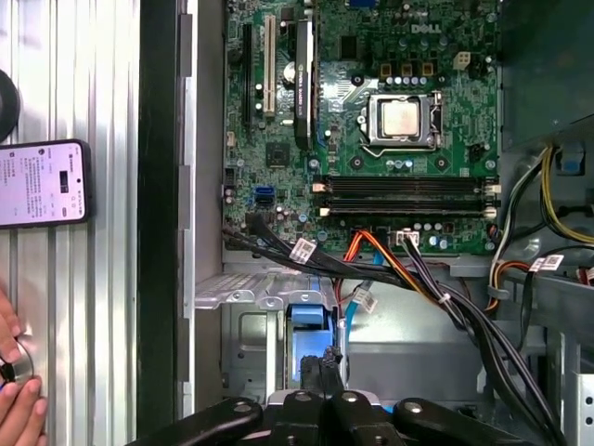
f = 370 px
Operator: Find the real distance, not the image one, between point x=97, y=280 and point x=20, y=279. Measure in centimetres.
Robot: 8 centimetres.
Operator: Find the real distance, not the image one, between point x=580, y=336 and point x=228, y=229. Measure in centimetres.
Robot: 25 centimetres.
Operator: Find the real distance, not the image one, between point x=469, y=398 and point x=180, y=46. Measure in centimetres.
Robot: 37 centimetres.
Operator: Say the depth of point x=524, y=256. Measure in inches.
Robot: 13 inches.
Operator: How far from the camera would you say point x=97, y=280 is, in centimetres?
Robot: 36 centimetres.
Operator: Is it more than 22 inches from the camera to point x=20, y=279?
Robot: No.
